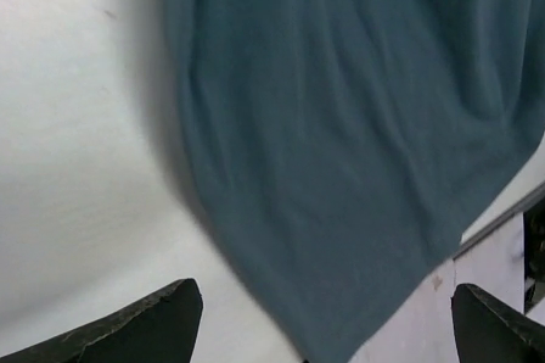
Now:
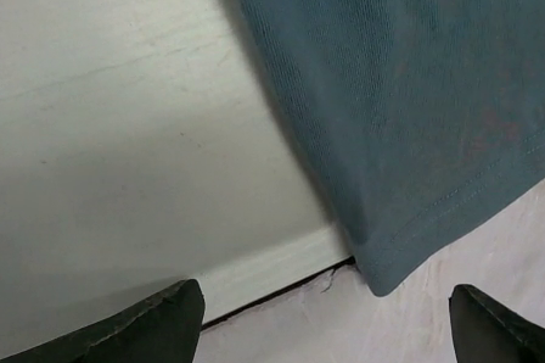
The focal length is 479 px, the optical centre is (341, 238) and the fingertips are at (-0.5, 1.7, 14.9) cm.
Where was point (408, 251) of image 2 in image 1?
[342, 348]
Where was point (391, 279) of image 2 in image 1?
out of view
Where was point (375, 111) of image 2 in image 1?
[297, 268]
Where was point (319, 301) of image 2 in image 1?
out of view
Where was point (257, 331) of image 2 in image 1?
out of view
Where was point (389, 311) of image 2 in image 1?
out of view
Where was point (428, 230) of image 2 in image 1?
[352, 332]
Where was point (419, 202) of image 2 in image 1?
[341, 315]
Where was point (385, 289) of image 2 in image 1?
out of view
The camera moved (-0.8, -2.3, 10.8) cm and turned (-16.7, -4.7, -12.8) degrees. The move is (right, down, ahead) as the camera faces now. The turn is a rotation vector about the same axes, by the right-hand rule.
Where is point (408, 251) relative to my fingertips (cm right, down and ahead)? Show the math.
Match in image 1: (342, 348)
Lens distortion: small
Without the rotation = (342, 348) rotated by (16.7, 4.7, 12.8) degrees = (372, 210)
Parallax in y = 210 - 251 = -41 px
Pixels from centre = 210 - 238 = -28 px
Depth = (focal length * move down - pixels from centre * move ahead) / parallax = (479 * (-2.3) - (-28) * 10.8) / (-41) = (-1101.7 - (-302.4)) / (-41) = -799.3 / (-41) = 19.5 cm
Right of the camera = (x - centre x) * depth / focal length = (408 - 341) * 19.5 / 479 = 2.7 cm
Down from the camera = (y - centre y) * depth / focal length = (251 - 238) * 19.5 / 479 = 0.5 cm
Offset = (right, down, depth) - fingertips = (2.7, 0.5, 19.5) - (-0.5, 1.7, 14.9) = (3.2, -1.2, 4.6) cm
Between the fingers? no
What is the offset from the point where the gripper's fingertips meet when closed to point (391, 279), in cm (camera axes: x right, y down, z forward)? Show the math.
Match in image 1: out of view, so can't triangulate
Depth by eye: about 19.9 cm
Right of the camera = (x - centre x) * depth / focal length = (391 - 341) * 19.9 / 479 = 2.1 cm
Down from the camera = (y - centre y) * depth / focal length = (279 - 238) * 19.9 / 479 = 1.7 cm
Offset = (right, down, depth) - fingertips = (2.1, 1.7, 19.9) - (-0.5, 1.7, 14.9) = (2.6, 0.0, 5.0) cm
Between the fingers? no
